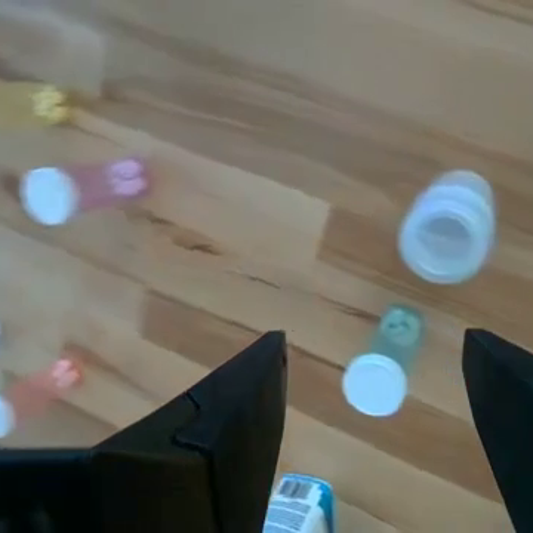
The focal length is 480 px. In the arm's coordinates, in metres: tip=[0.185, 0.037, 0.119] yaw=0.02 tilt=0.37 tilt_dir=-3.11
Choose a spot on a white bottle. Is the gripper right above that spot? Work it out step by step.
White bottle: at (447, 230)
Spot straight below the gripper: (441, 252)
Error right in the image ≈ 0.002 m
Error up in the image ≈ 0.008 m
Image right, in the arm's axes = (cos(yaw), sin(yaw)) = (cos(0.02), sin(0.02)) = (1.000, 0.020)
Image up, in the arm's axes = (-sin(yaw), cos(yaw)) = (-0.020, 1.000)
Move = error right × image right + error up × image up = 0.002 × (1.000, 0.020) + 0.008 × (-0.020, 1.000) = (0.002, 0.008) m
Target = tip + move = (0.185, 0.037) + (0.002, 0.008) = (0.187, 0.045) m
Distance to move = √(0.002² + 0.008²) = 0.008 m
Lined up (within 0.02 m)? 0.008 < 0.02, so yes
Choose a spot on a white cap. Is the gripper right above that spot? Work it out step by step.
White cap: at (375, 376)
Spot straight below the gripper: (441, 252)
Error right in the image ≈ -0.022 m
Error up in the image ≈ -0.056 m
Image right, in the arm's axes = (cos(yaw), sin(yaw)) = (cos(0.02), sin(0.02)) = (1.000, 0.020)
Image up, in the arm's axes = (-sin(yaw), cos(yaw)) = (-0.020, 1.000)
Move = error right × image right + error up × image up = -0.022 × (1.000, 0.020) + (-0.056) × (-0.020, 1.000) = (-0.021, -0.056) m
Target = tip + move = (0.185, 0.037) + (-0.021, -0.056) = (0.164, -0.019) m
Distance to move = √((-0.021)² + (-0.056)²) = 0.060 m
Lined up (within 0.02 m)? 0.060 ≥ 0.02, so no
